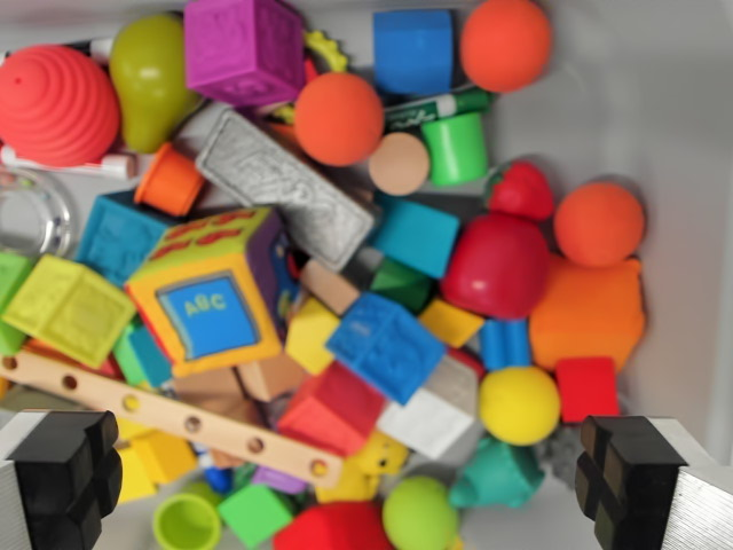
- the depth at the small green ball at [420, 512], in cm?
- roughly 46.5 centimetres
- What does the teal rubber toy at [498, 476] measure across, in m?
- roughly 0.067 metres
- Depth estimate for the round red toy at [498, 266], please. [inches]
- roughly 15.6 inches
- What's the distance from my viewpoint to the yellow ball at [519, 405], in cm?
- roughly 43.6 centimetres
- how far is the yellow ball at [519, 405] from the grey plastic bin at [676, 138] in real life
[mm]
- roughly 216 millimetres
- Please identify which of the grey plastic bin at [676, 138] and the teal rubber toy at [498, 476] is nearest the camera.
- the grey plastic bin
